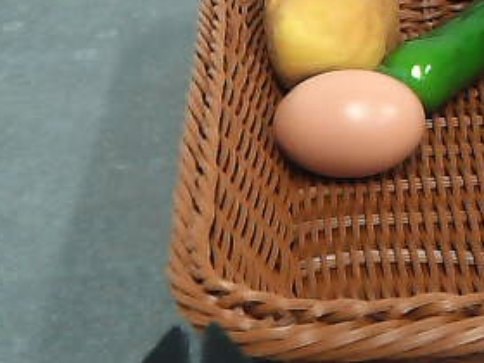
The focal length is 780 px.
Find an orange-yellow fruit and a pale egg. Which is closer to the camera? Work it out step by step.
Orange-yellow fruit: pixel (332, 12), depth ~ 34.2 cm
Pale egg: pixel (350, 123), depth ~ 30.2 cm
Depths: 30.2 < 34.2
Answer: pale egg
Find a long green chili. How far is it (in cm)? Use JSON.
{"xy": [481, 16], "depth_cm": 36.1}
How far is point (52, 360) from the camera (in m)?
0.28
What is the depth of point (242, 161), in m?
0.29
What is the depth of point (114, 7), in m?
0.55
